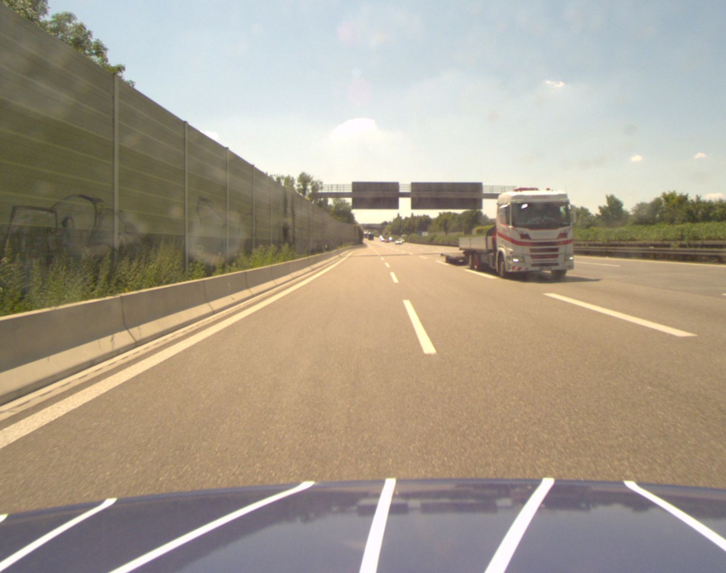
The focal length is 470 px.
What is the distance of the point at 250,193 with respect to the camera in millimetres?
21925

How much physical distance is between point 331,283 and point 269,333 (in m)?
10.8

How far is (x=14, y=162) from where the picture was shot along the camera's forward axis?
7.91m

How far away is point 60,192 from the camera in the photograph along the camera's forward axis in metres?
9.08

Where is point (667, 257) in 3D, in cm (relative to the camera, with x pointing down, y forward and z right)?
(-171, 2656, 1821)

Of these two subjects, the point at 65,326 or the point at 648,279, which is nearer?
the point at 65,326

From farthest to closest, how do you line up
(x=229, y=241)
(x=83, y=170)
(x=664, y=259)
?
(x=664, y=259)
(x=229, y=241)
(x=83, y=170)

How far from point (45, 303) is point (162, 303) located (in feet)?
6.06

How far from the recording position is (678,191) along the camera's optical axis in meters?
60.0

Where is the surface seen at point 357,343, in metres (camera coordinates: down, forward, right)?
(0.94, 7.98, -0.06)

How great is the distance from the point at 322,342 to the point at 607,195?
78345 millimetres

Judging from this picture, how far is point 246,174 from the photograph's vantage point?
2103 cm

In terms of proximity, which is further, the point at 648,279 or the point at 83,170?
the point at 648,279

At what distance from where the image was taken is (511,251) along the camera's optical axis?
759 inches

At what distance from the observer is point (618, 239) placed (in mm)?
31318

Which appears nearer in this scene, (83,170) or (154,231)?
(83,170)

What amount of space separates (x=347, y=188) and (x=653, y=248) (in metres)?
37.8

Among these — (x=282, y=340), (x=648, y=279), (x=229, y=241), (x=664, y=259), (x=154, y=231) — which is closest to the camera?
(x=282, y=340)

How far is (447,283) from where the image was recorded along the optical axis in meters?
17.7

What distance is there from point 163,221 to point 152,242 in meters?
0.85

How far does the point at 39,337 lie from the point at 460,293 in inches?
435

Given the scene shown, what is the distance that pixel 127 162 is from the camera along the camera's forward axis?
1126cm

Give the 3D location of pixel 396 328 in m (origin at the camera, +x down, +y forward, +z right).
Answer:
(0.80, 9.10, 0.69)
